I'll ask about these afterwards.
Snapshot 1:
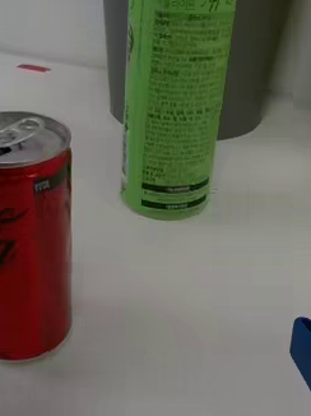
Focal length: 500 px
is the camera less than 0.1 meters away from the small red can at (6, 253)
no
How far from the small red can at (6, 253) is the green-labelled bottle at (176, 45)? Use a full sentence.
Measured in 3D, the distance from the green-labelled bottle at (176, 45) to the small red can at (6, 253) is 0.157 meters.
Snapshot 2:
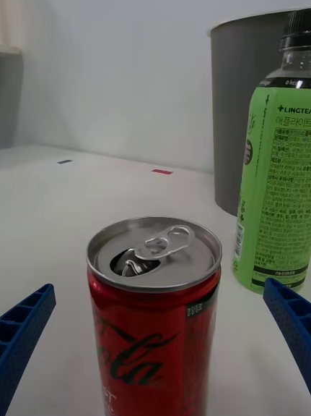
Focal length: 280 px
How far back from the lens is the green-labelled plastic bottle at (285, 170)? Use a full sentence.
The z-distance from the camera to the green-labelled plastic bottle at (285, 170) is 0.191 meters.
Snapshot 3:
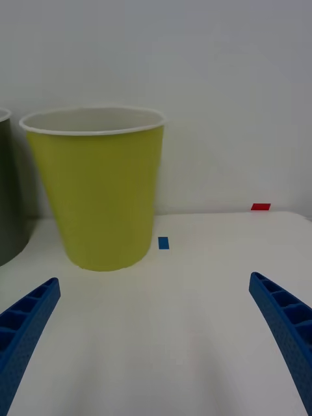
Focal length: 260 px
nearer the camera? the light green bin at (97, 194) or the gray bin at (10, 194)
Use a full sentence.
Comparing the light green bin at (97, 194) and the gray bin at (10, 194), the smaller distance from the camera belongs to the light green bin.
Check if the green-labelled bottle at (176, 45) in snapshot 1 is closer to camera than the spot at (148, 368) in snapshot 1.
no
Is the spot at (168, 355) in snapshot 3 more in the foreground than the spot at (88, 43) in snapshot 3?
yes
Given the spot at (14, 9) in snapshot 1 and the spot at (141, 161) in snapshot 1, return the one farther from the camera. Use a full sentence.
From the camera's viewpoint, the farther of the spot at (14, 9) in snapshot 1 and the spot at (141, 161) in snapshot 1 is the spot at (14, 9) in snapshot 1.
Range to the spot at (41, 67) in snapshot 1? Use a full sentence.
As far as I can tell, the spot at (41, 67) in snapshot 1 is 0.646 meters from the camera.
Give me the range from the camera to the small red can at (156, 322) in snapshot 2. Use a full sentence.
The small red can at (156, 322) in snapshot 2 sits 0.091 meters from the camera.
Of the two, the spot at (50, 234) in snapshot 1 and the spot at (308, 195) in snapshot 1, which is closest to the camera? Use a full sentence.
Comparing the spot at (50, 234) in snapshot 1 and the spot at (308, 195) in snapshot 1, the smaller distance from the camera belongs to the spot at (50, 234) in snapshot 1.
